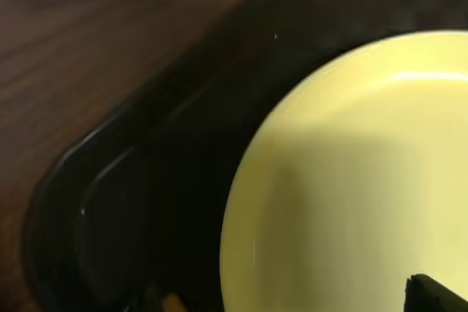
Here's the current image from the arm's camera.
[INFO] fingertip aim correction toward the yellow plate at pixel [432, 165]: Right 2.8in, up 0.1in
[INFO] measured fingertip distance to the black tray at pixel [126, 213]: 4.0in
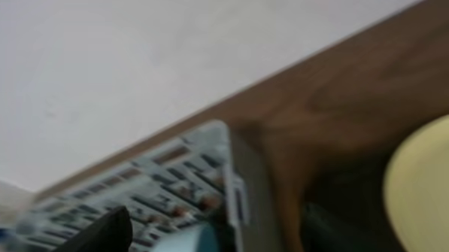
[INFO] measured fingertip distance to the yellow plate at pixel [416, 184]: 9.7in
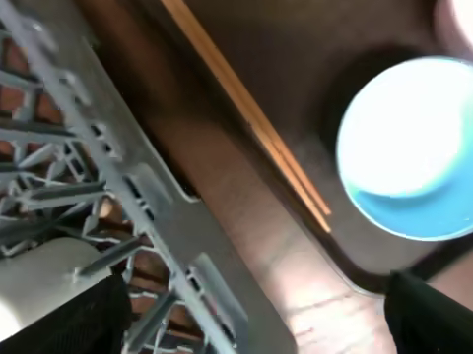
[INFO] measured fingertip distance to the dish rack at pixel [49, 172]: 9.0in
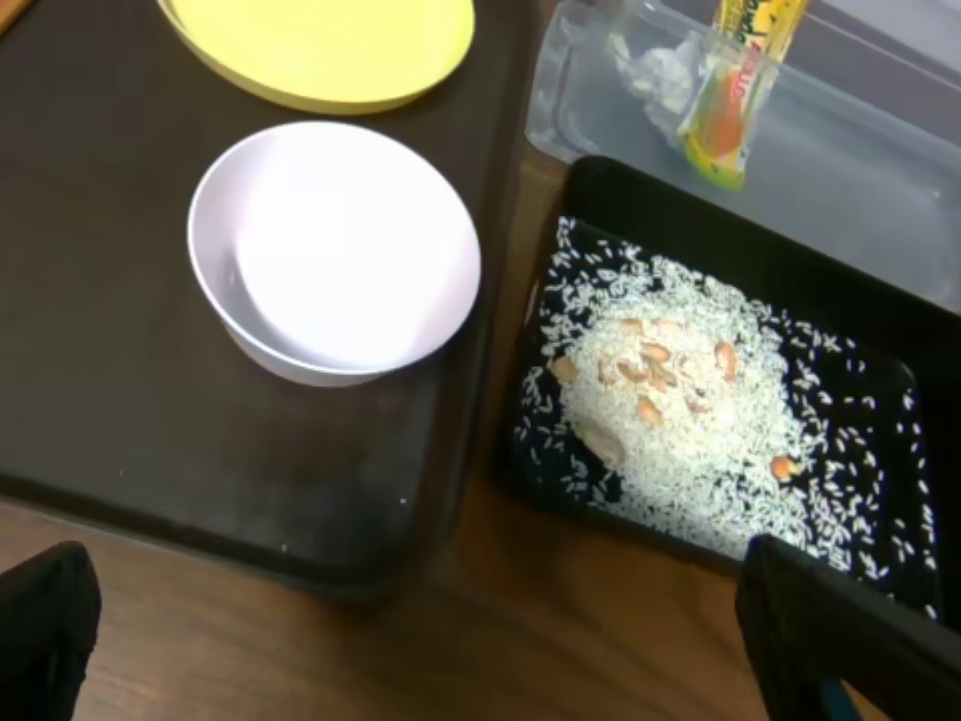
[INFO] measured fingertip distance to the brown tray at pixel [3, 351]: 9.1in
